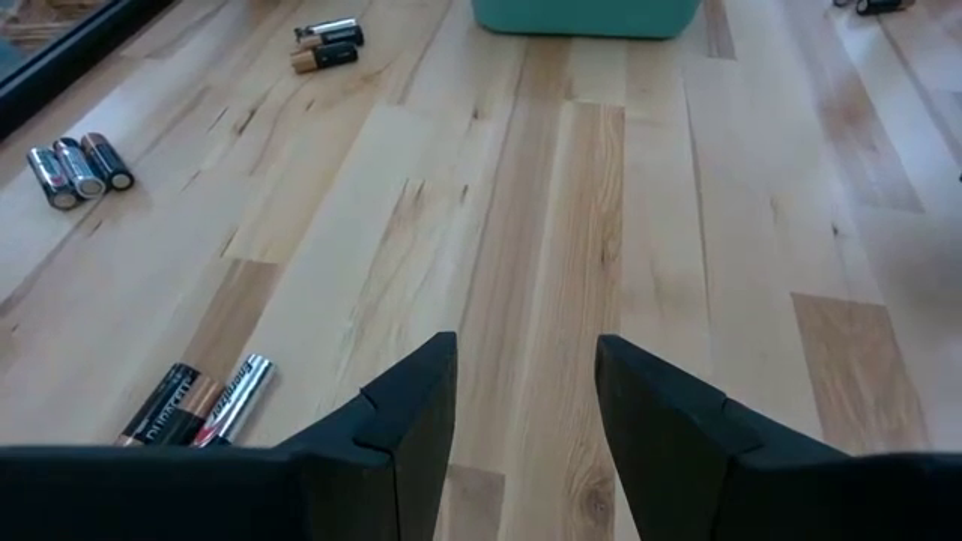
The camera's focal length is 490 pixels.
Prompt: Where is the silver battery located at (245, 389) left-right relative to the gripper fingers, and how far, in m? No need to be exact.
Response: 0.11 m to the left

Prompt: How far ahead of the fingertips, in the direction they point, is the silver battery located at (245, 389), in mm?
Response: Around 78 mm

